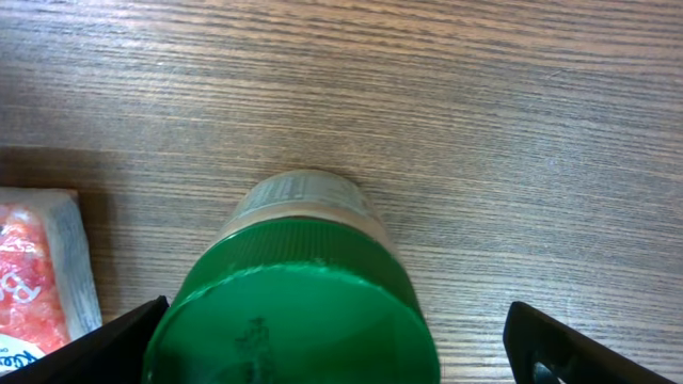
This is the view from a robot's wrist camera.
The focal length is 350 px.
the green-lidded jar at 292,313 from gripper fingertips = 29 mm.
